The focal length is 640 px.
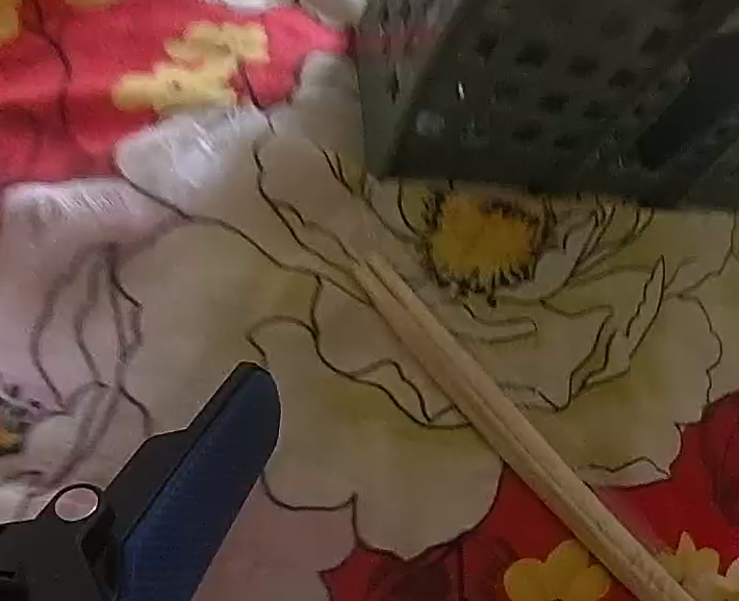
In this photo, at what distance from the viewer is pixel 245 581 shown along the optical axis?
0.117 m

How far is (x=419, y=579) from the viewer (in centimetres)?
12.7

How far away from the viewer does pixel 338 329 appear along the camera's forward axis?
0.148m

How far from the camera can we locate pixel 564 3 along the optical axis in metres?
0.121

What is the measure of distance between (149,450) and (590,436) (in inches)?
4.25

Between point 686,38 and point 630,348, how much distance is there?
85 mm

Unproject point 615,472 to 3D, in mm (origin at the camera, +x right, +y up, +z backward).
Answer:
(60, -45, -151)

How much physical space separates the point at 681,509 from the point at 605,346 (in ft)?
0.165

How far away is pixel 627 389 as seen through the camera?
16.2 centimetres

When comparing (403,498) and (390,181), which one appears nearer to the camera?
(403,498)

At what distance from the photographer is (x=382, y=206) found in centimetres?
16.3

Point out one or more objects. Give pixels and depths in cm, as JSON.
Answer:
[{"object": "basket", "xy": [593, 55], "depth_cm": 13.5}]

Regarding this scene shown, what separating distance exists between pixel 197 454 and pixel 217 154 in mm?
79

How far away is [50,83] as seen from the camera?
0.152 m

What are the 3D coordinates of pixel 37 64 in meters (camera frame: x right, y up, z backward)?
(-0.097, 0.059, -0.155)

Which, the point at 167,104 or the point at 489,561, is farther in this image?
the point at 167,104

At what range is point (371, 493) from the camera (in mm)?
133

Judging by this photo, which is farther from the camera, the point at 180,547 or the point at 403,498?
the point at 403,498
